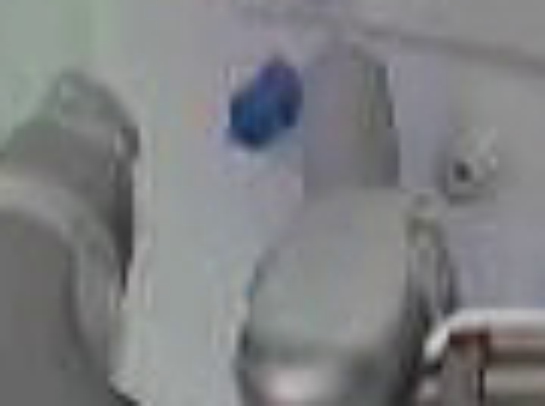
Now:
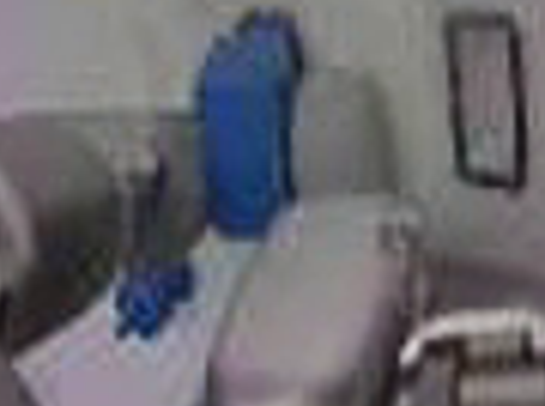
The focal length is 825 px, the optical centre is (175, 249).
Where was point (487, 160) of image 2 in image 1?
out of view
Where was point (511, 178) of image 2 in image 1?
out of view
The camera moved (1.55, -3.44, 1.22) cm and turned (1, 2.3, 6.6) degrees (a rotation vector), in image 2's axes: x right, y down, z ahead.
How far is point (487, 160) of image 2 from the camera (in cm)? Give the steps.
Match in image 1: out of view, so can't triangulate
Depth by eye ~ 12.5 cm
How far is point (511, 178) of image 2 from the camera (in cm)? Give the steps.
Match in image 1: out of view, so can't triangulate
Depth by eye ~ 12.5 cm
